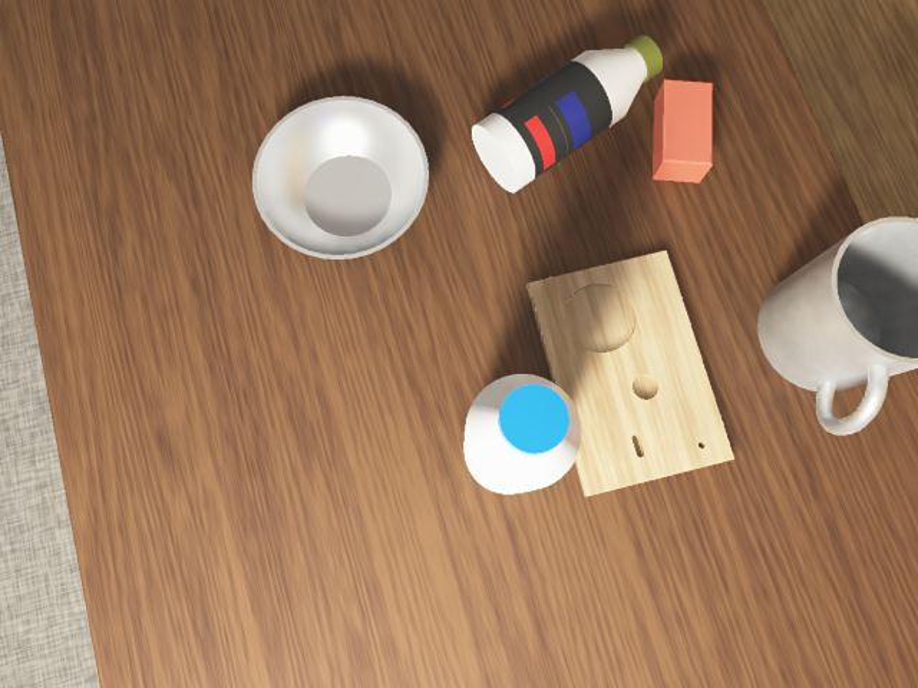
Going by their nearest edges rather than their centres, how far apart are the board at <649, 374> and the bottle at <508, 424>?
1.3 centimetres
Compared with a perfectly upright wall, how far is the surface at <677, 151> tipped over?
90 deg
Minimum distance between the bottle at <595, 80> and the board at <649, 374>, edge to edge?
6.4 centimetres
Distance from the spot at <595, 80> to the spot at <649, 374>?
20.1 centimetres
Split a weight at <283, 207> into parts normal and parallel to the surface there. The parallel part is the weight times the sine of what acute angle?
49 deg
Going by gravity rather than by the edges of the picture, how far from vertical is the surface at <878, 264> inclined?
0 deg
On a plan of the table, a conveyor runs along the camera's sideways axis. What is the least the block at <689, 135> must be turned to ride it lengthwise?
85 deg
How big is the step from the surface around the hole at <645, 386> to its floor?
0.7 centimetres
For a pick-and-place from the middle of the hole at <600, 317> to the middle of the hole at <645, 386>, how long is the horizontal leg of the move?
5.6 centimetres
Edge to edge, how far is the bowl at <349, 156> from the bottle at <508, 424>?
12.5 centimetres
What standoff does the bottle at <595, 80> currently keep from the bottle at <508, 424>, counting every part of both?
14.7 centimetres
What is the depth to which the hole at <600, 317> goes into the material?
0.5 centimetres
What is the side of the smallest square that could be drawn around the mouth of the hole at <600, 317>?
4.9 centimetres
